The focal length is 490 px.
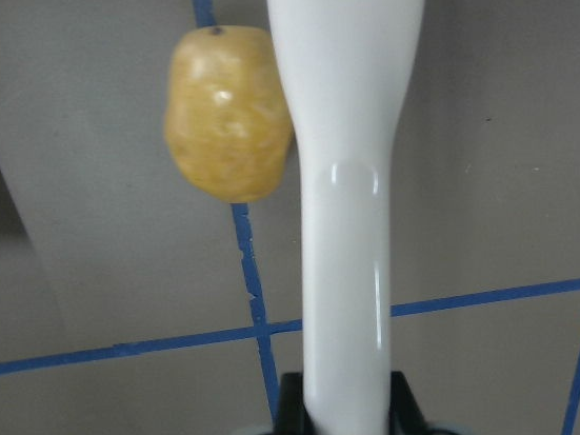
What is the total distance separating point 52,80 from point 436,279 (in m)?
0.261

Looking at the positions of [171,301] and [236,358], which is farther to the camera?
[236,358]

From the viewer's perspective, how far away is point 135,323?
13.00 inches

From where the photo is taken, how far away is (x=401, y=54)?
0.126m

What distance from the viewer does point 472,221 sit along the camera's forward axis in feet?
1.023

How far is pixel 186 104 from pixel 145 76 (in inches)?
2.16

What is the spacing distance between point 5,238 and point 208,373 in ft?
0.526

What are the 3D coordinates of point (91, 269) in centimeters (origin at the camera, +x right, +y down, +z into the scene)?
(-12.4, 3.2, 30.9)

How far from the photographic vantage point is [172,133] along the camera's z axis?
9.14 inches

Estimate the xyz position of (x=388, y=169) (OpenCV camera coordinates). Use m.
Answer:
(0.027, -0.013, 0.131)

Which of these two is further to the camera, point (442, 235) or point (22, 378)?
point (22, 378)

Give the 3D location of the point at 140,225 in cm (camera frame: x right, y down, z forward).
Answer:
(-9.0, 0.5, 29.9)

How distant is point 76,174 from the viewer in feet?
0.925

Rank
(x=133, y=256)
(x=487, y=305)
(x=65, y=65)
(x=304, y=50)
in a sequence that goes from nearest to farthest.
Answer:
(x=304, y=50)
(x=65, y=65)
(x=133, y=256)
(x=487, y=305)

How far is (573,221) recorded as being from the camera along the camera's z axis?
31.7 centimetres

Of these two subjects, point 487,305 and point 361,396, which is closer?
point 361,396

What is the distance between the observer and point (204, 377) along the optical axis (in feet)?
1.167

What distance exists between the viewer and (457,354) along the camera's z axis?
0.362 m

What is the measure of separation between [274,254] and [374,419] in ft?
0.617

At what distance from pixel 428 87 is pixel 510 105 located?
50 mm

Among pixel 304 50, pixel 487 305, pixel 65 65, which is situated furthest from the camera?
pixel 487 305

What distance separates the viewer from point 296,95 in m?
0.128

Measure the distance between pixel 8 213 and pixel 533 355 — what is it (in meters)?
0.375
